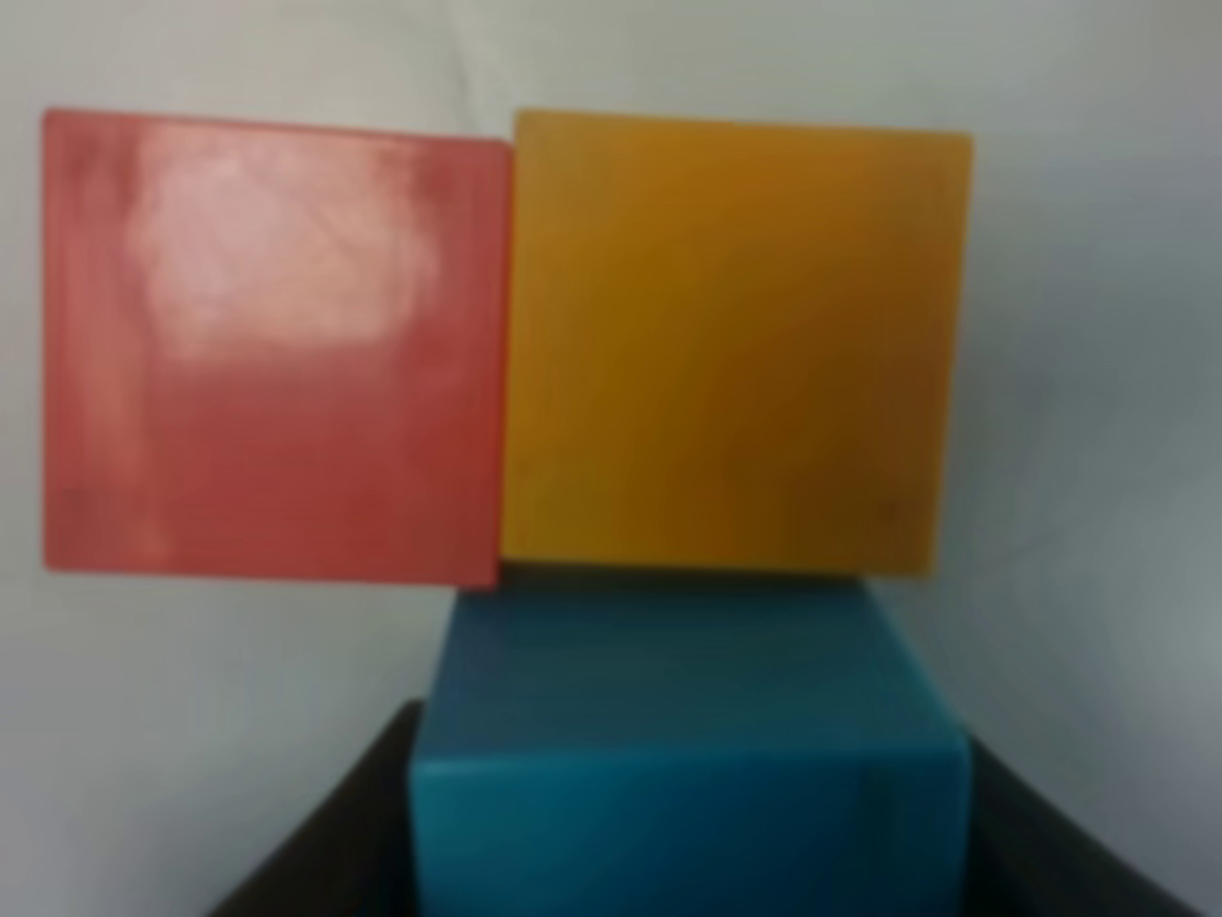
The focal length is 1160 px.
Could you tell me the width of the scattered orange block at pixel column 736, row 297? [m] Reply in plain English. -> For the scattered orange block at pixel column 736, row 297, the width is 0.039 m.
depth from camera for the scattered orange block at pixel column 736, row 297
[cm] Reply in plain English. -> The scattered orange block at pixel column 736, row 297 appears at a camera distance of 10.2 cm.
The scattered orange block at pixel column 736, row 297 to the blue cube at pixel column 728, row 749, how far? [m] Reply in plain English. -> The real-world distance between the scattered orange block at pixel column 736, row 297 and the blue cube at pixel column 728, row 749 is approximately 0.039 m.
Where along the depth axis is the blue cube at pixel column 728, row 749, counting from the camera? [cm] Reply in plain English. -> The depth of the blue cube at pixel column 728, row 749 is 9.0 cm.
